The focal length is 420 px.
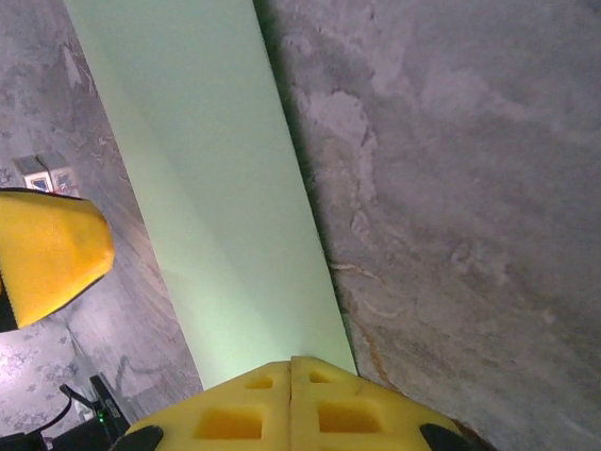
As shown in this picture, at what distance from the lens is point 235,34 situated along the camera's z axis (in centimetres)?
7.5

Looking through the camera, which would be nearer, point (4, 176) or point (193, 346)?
point (193, 346)

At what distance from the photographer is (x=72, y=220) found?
0.155 m

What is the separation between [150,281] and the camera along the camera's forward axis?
0.180m

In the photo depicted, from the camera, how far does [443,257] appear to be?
0.188ft

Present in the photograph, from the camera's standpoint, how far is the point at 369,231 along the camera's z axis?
67 millimetres

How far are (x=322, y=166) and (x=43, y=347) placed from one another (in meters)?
0.773

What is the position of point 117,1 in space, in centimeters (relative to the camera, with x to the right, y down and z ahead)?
(-5.0, -6.2, 11.2)

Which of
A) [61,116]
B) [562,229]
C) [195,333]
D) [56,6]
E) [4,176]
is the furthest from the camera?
[4,176]

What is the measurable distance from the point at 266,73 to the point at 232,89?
0.012 m

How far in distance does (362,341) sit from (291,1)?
0.194 feet

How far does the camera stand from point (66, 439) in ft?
1.386

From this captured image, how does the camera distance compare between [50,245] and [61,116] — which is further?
[61,116]

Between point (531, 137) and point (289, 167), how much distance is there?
41 mm

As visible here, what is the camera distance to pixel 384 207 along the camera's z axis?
0.063 m

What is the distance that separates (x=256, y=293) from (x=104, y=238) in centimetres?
8.5

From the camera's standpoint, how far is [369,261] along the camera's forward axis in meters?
0.069

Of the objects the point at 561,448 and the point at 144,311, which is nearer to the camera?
the point at 561,448

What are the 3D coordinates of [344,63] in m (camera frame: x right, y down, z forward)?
(0.006, -0.024, 0.061)

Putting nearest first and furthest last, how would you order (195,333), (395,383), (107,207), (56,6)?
1. (395,383)
2. (195,333)
3. (56,6)
4. (107,207)

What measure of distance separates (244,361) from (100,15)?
11.4 cm

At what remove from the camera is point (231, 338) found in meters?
0.122

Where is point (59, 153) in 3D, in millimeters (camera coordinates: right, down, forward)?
(-158, -47, 265)
